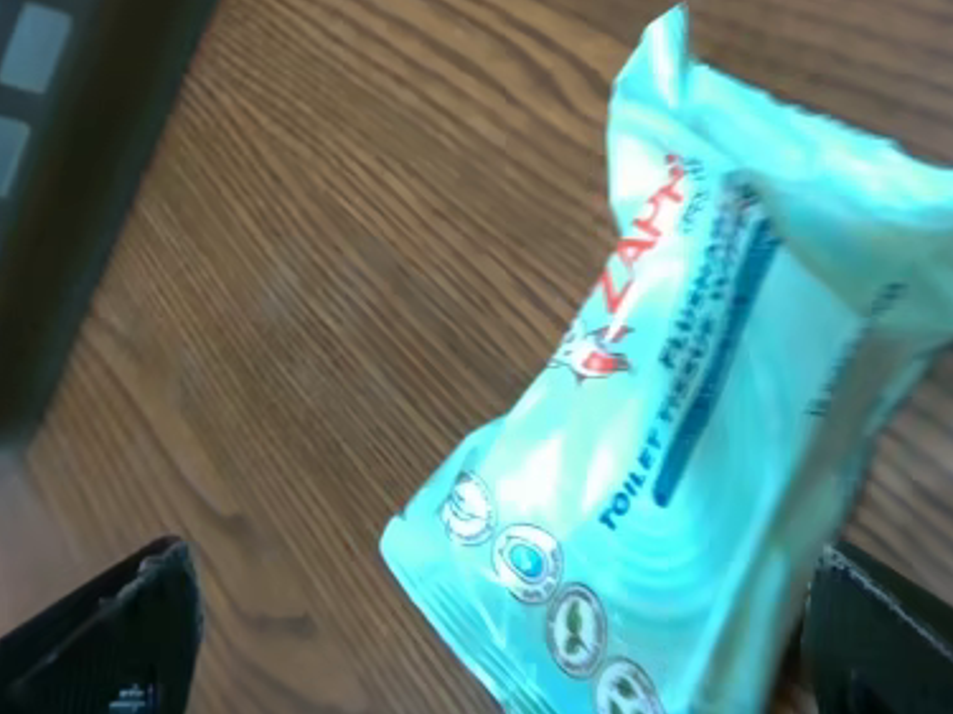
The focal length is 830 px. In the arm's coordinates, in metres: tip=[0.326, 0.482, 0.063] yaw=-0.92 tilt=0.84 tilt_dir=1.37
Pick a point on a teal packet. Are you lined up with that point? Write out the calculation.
Teal packet: at (603, 542)
Where the gripper would land if lowered straight down: (650, 547)
Gap right in the image: about -0.009 m
Gap up in the image: about -0.001 m
Image right, in the arm's axes = (cos(yaw), sin(yaw)) = (cos(-0.92), sin(-0.92)) = (0.606, -0.796)
Image up, in the arm's axes = (-sin(yaw), cos(yaw)) = (0.796, 0.606)
Move = gap right * image right + gap up * image up = -0.009 * (0.606, -0.796) + (-0.001) * (0.796, 0.606) = (-0.006, 0.007) m
Target = tip + move = (0.326, 0.482) + (-0.006, 0.007) = (0.320, 0.489) m
Distance to move = sqrt((-0.006)^2 + 0.007^2) = 0.009 m
Lined up (within 0.02 m)? 0.009 < 0.02, so yes
